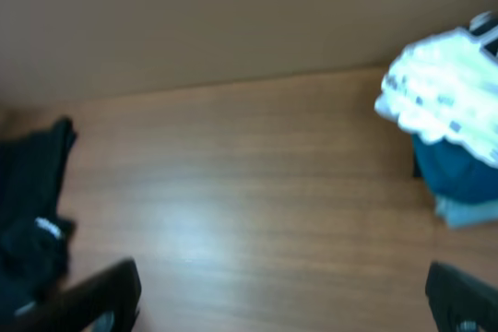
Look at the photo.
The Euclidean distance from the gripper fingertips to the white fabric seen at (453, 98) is 38.2 centimeters.
